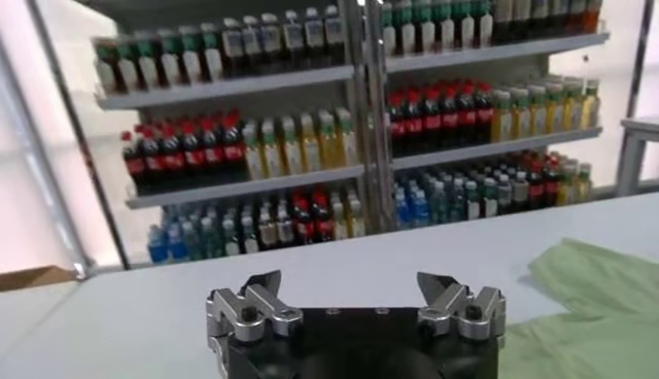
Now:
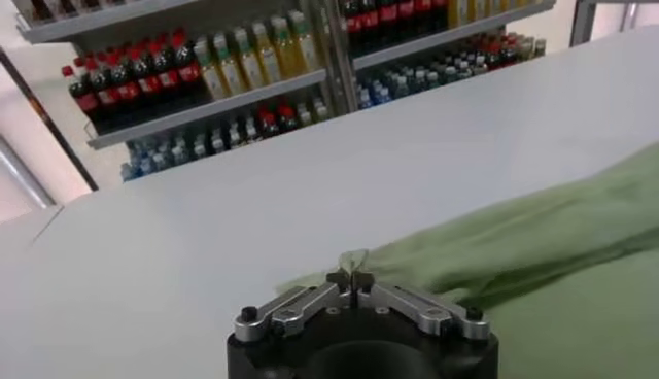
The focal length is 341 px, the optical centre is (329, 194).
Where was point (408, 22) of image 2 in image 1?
[451, 132]
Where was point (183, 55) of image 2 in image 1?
[232, 135]
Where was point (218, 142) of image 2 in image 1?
[248, 220]
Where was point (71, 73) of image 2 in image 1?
[128, 138]
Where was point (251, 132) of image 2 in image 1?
[282, 214]
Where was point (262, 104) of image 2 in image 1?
[296, 187]
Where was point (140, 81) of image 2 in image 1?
[187, 154]
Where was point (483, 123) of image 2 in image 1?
[536, 273]
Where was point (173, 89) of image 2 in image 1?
[216, 164]
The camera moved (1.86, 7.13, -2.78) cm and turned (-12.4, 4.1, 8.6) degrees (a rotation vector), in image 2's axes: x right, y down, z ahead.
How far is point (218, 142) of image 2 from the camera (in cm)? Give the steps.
In image 1: (248, 220)
Lens distortion: small
With the camera's turn undone = (248, 220) rotated by (12.4, -4.1, -8.6) degrees = (221, 160)
Shift in y = 160 - 142 = 18 px
Pixels from centre = 160 - 194 = -34 px
Depth = (focal length × move down - pixels from centre × move ahead) / shift = (341 × 7.13 - (-34) × (-2.78)) / 18 = (2431.33 - 94.52) / 18 = 2336.81 / 18 = 129.8 cm
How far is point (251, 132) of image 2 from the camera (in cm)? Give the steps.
In image 1: (282, 214)
Lens distortion: small
With the camera's turn undone = (282, 214) rotated by (12.4, -4.1, -8.6) degrees = (254, 149)
Shift in y = 149 - 132 = 17 px
Pixels from centre = 149 - 194 = -45 px
Depth = (focal length × move down - pixels from centre × move ahead) / shift = (341 × 7.13 - (-45) × (-2.78)) / 17 = (2431.33 - 125.1) / 17 = 2306.23 / 17 = 135.7 cm
